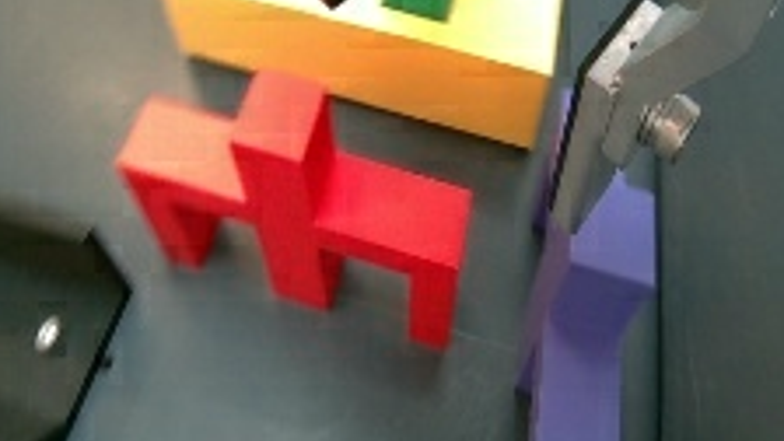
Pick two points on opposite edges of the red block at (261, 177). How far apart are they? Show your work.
Physical size ≈ 15.4 cm
Opposite edges: (130, 133), (462, 245)
Apparent size = √((462 - 130)² + (245 - 133)²) = 350 px
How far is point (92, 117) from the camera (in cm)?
33.4
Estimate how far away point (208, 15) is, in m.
0.33
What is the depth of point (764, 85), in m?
0.29
